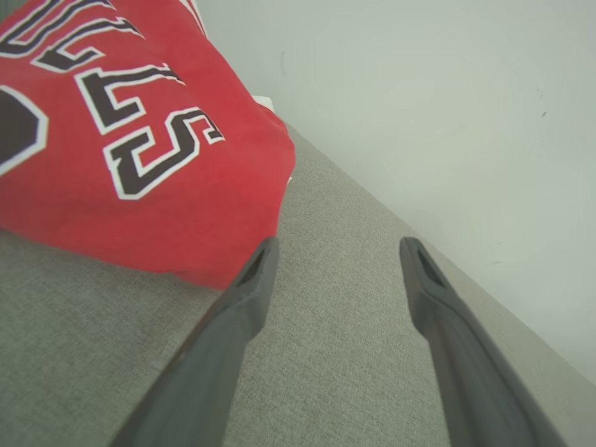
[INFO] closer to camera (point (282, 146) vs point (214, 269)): point (214, 269)
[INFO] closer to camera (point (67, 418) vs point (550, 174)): point (67, 418)
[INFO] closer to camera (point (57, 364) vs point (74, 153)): point (74, 153)
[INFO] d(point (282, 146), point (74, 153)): 11.2 centimeters
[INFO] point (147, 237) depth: 13.7 centimeters
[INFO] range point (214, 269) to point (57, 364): 7.8 centimeters
